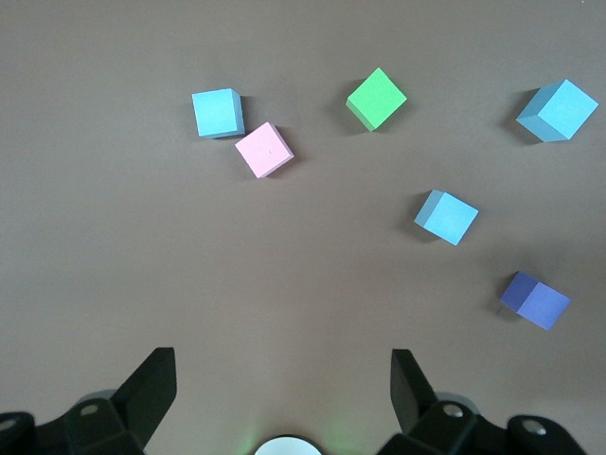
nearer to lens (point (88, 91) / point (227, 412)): point (88, 91)
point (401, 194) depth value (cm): 61
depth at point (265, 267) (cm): 64
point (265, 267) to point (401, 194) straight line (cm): 26
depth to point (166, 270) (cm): 65
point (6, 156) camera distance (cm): 63
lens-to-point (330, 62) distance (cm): 57
